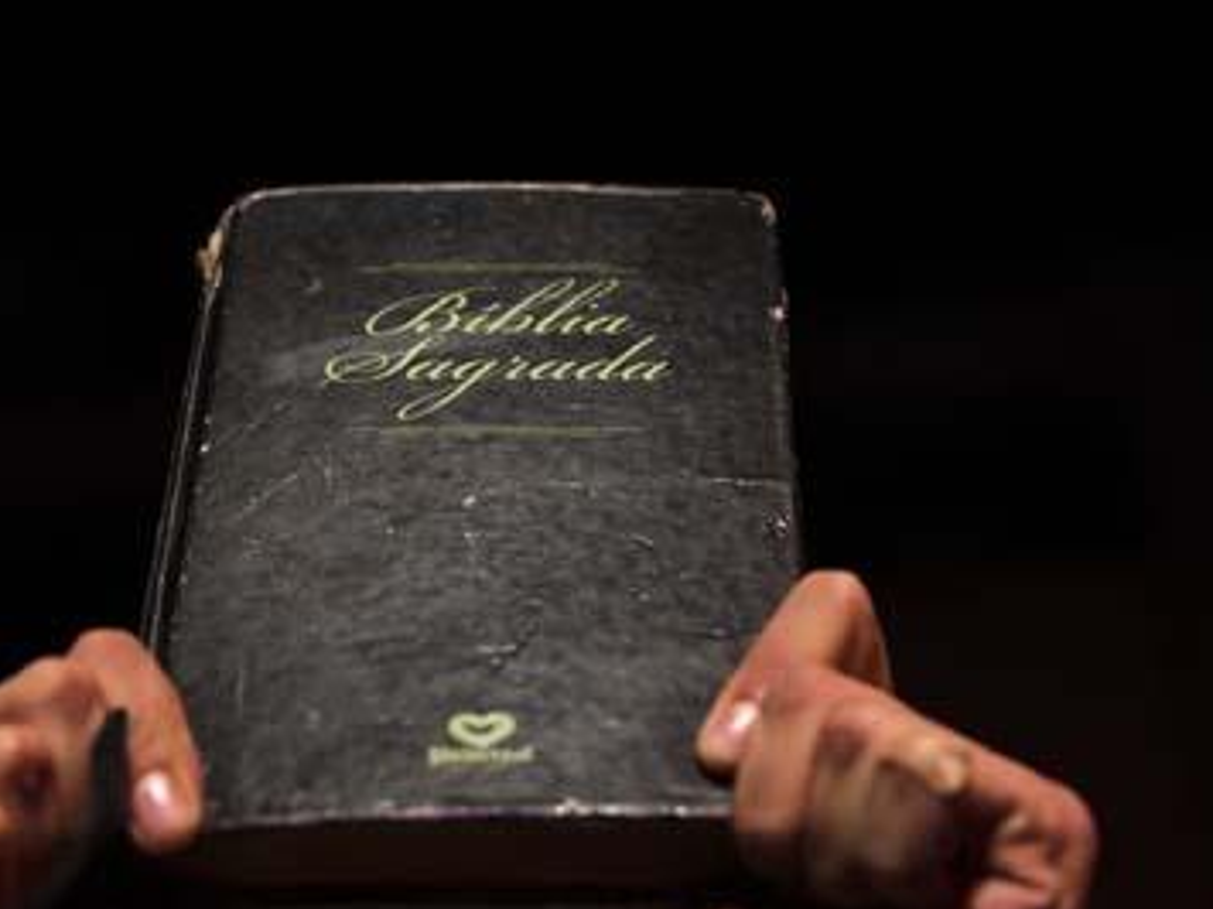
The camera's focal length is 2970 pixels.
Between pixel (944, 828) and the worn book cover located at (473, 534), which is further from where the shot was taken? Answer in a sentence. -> In terms of distance to the camera, between the worn book cover located at (473, 534) and pixel (944, 828) the larger belongs to the worn book cover located at (473, 534).
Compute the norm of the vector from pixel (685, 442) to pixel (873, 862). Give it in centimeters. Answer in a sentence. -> As the crow flies, pixel (685, 442) to pixel (873, 862) is 14.6 cm.
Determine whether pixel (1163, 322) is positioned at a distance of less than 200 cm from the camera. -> Yes
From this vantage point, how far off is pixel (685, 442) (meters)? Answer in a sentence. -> From where the picture was taken, pixel (685, 442) is about 0.750 m away.
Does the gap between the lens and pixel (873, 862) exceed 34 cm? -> Yes
